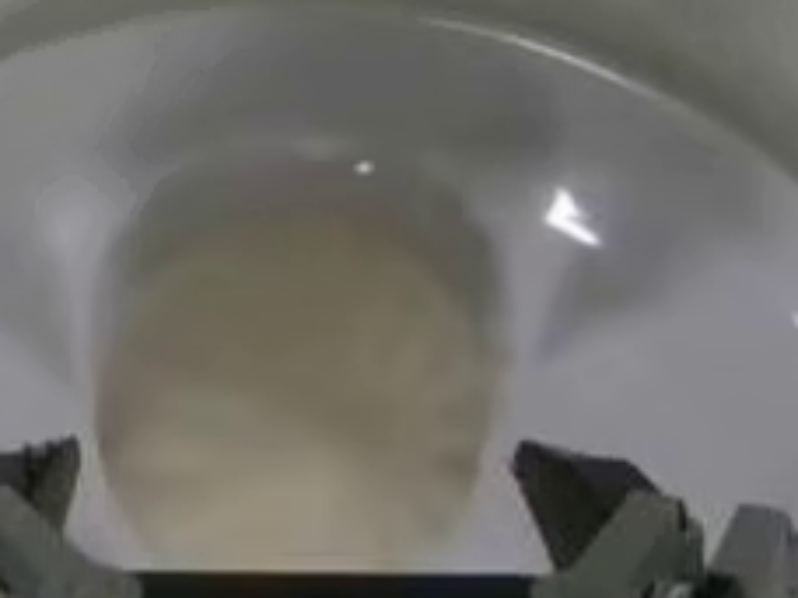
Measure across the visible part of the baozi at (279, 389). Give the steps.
Real size: about 8.3 cm
Edges: (103, 389), (491, 389)
Size in the image = 491 - 103 = 388 px
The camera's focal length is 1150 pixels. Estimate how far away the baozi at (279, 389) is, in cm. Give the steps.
Distance from the camera = focal length * real size / size in the image = 1150 * 8.3 / 388 = 24.6 cm
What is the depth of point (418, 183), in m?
0.244
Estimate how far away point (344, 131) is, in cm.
24.1
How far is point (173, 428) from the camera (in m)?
0.242
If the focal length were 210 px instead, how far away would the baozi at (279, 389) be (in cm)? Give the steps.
Distance from the camera = focal length * real size / size in the image = 210 * 8.3 / 388 = 4.5 cm
